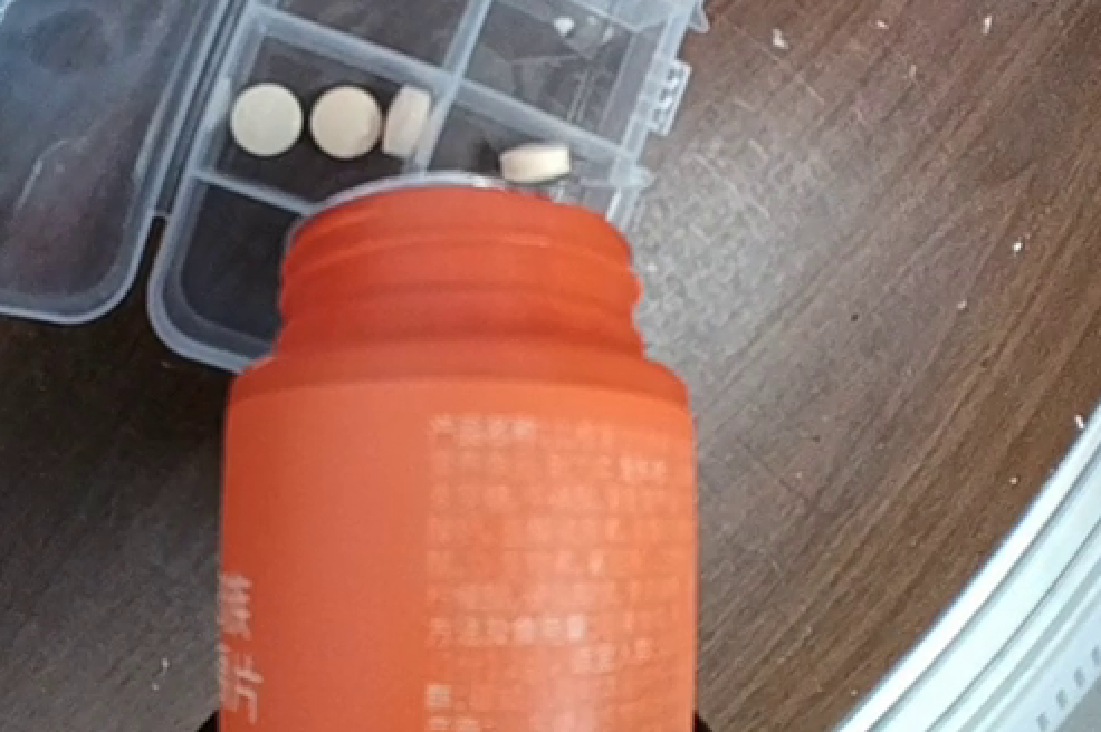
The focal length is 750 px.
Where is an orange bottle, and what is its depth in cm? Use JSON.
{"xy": [461, 541], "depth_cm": 5.9}
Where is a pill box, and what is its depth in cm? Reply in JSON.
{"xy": [10, 14], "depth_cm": 10.3}
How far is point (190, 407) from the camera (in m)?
0.126
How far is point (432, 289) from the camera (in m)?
0.068
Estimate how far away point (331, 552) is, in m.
0.061
